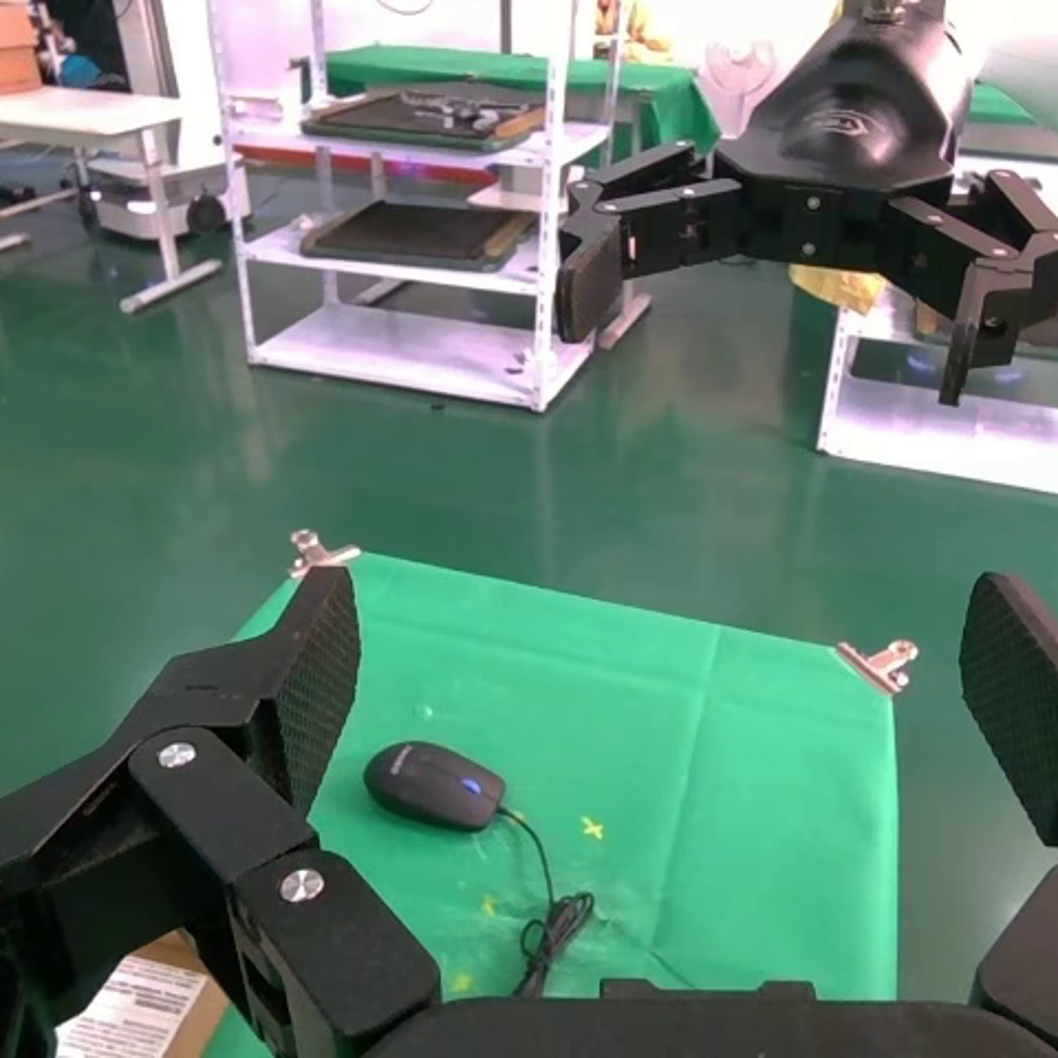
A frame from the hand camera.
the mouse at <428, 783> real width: 5 centimetres
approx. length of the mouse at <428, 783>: 10 centimetres
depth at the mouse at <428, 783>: 68 centimetres
